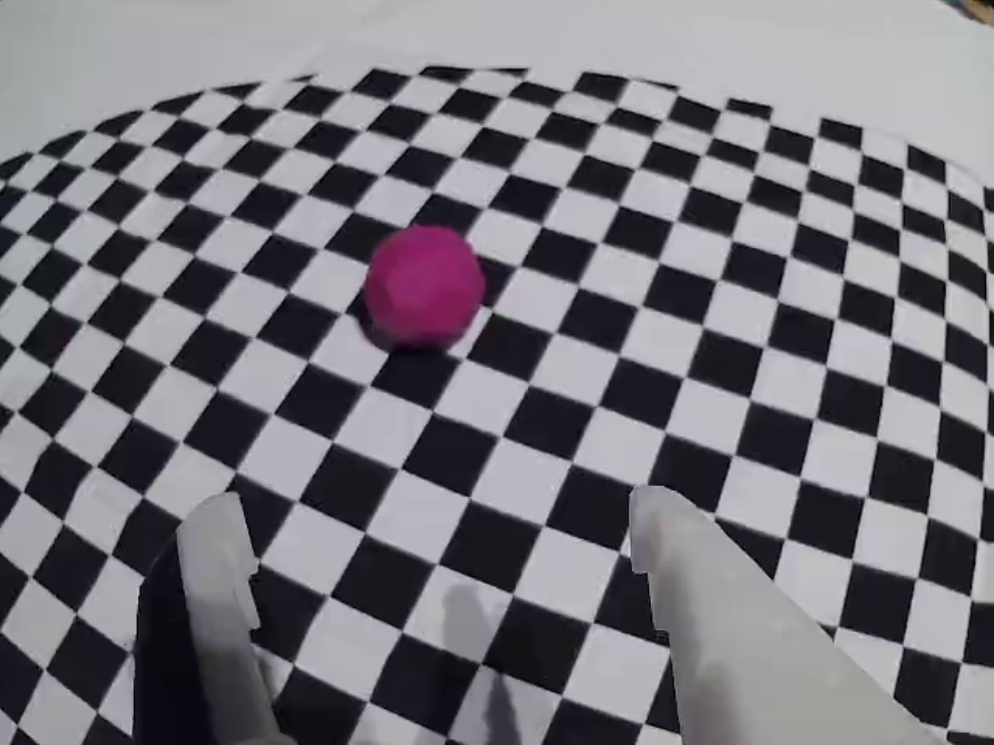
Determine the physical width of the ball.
1.3 inches
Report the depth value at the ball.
8.7 inches
